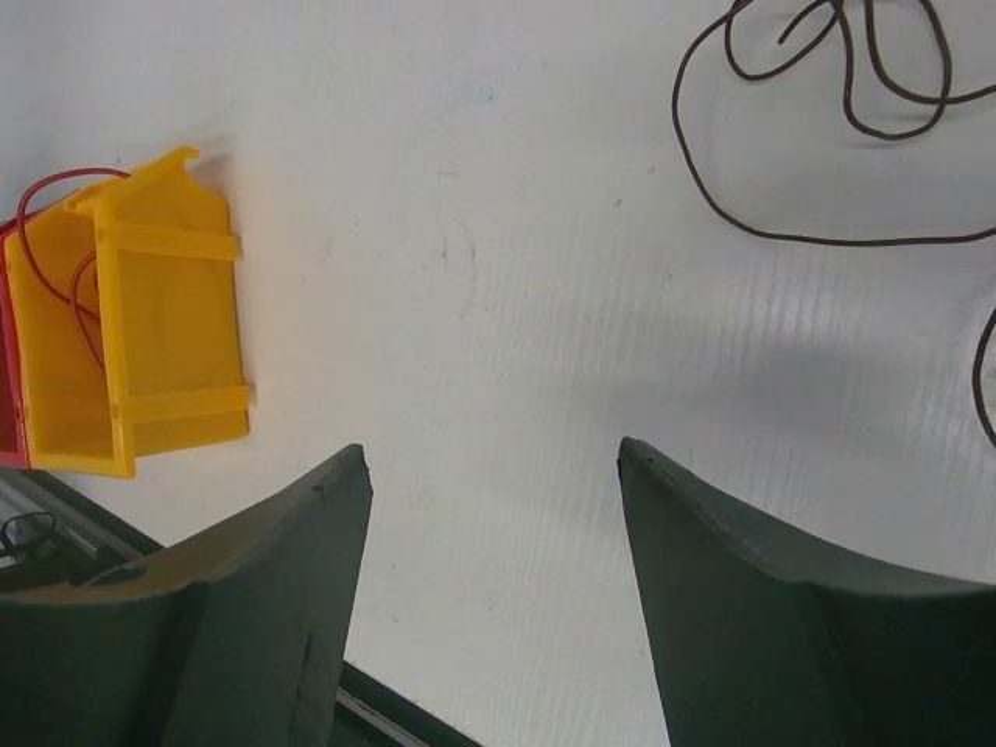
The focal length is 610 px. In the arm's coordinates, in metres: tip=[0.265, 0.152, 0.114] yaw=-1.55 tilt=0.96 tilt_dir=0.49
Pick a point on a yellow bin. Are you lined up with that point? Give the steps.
Yellow bin: at (167, 389)
Where the gripper would land if lowered vertically: (643, 412)
Error right in the image ≈ -0.247 m
Error up in the image ≈ 0.003 m
Image right, in the arm's axes = (cos(yaw), sin(yaw)) = (cos(-1.55), sin(-1.55)) = (0.021, -1.000)
Image up, in the arm's axes = (-sin(yaw), cos(yaw)) = (1.000, 0.021)
Move = error right × image right + error up × image up = -0.247 × (0.021, -1.000) + 0.003 × (1.000, 0.021) = (-0.002, 0.247) m
Target = tip + move = (0.265, 0.152) + (-0.002, 0.247) = (0.263, 0.399) m
Distance to move = √((-0.002)² + 0.247²) = 0.247 m
Lined up (within 0.02 m)? 0.247 ≥ 0.02, so no
